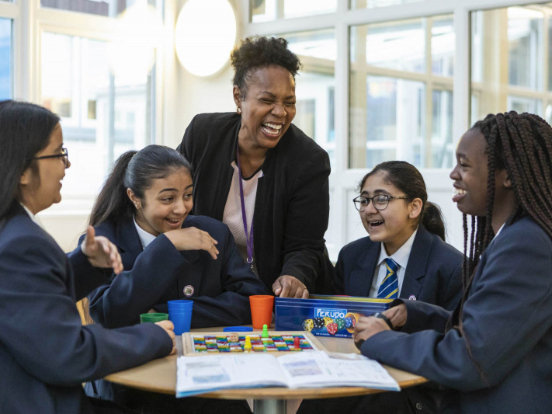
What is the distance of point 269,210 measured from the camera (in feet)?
10.2

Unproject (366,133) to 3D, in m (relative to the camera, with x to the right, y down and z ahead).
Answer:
(0.75, -0.61, 5.71)

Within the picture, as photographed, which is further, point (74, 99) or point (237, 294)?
point (74, 99)

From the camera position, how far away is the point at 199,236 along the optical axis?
2440 millimetres

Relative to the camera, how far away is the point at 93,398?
218 centimetres

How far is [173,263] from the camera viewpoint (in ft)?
7.60

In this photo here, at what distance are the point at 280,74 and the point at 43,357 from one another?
5.73 ft

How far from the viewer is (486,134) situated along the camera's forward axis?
202 centimetres

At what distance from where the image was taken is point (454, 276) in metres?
2.67

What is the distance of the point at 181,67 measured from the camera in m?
6.41

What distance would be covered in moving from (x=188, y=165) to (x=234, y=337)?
2.80ft

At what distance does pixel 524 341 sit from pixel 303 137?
1.69 meters

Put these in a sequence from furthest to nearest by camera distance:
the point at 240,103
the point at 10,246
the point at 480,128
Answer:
the point at 240,103 > the point at 480,128 > the point at 10,246

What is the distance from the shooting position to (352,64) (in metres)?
5.71

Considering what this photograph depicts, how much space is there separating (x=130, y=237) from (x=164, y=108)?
12.8ft

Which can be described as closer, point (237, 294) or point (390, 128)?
point (237, 294)

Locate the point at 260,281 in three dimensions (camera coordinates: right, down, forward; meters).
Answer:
(-0.06, 0.29, 2.67)

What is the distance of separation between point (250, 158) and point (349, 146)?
2.67 m

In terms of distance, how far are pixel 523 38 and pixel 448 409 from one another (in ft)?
12.1

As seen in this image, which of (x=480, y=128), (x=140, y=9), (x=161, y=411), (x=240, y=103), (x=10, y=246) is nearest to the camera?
(x=10, y=246)

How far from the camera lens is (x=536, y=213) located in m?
1.86

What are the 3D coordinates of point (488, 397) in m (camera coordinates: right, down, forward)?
(0.57, 0.51, 1.83)

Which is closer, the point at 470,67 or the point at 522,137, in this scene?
the point at 522,137
